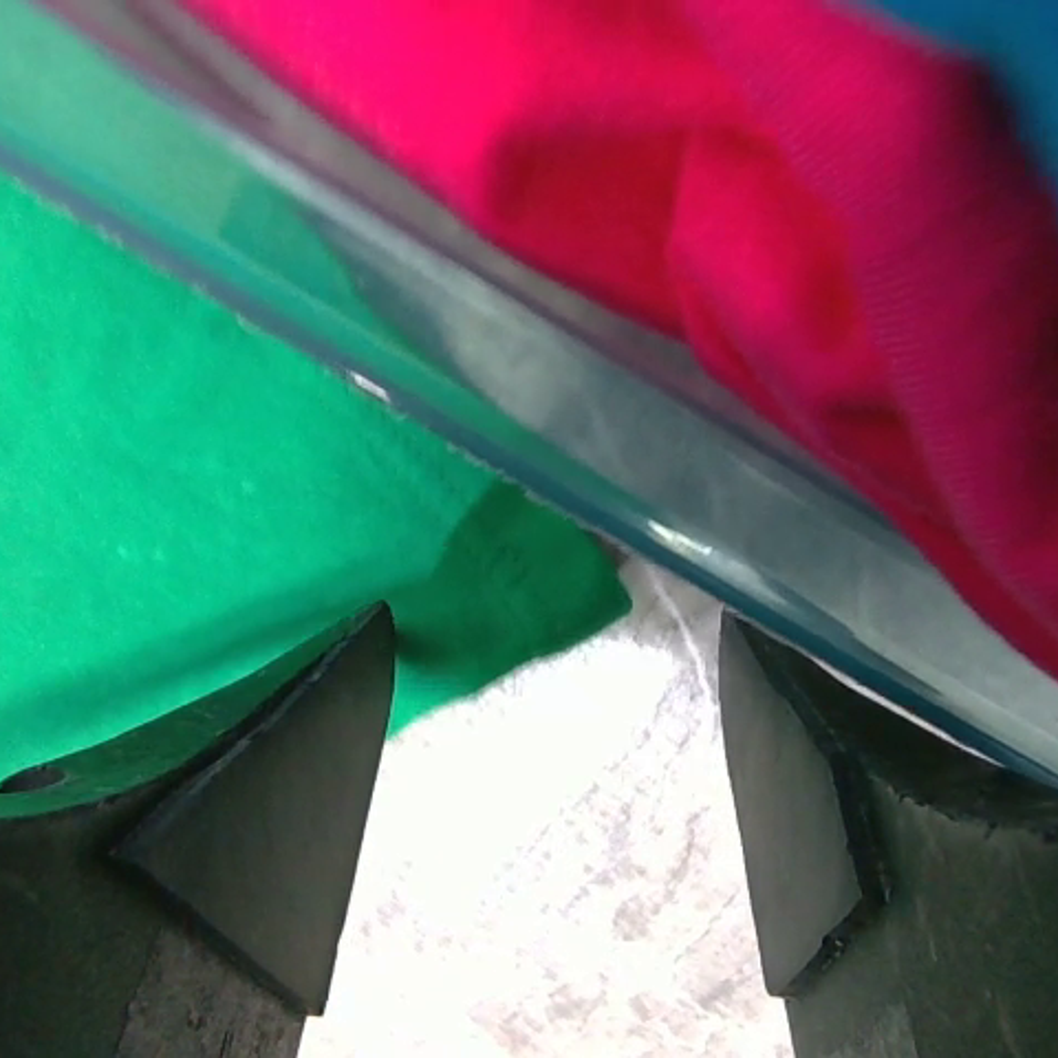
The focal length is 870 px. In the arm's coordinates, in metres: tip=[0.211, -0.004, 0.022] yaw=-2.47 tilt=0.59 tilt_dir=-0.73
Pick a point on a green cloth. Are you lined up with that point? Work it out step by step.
Green cloth: pixel (128, 497)
Spot straight below the gripper: (565, 599)
Error right in the picture ≈ -0.086 m
Error up in the picture ≈ 0.017 m
Picture right, in the arm's axes = (cos(yaw), sin(yaw)) = (cos(-2.47), sin(-2.47)) = (-0.783, -0.622)
Picture up, in the arm's axes = (-sin(yaw), cos(yaw)) = (0.622, -0.783)
Move = error right × picture right + error up × picture up = -0.086 × (-0.783, -0.622) + 0.017 × (0.622, -0.783) = (0.078, 0.040) m
Goal = tip + move = (0.211, -0.004) + (0.078, 0.040) = (0.289, 0.036) m
Distance to move = √(0.078² + 0.040²) = 0.088 m
Lined up (within 0.02 m)? 0.088 ≥ 0.02, so no
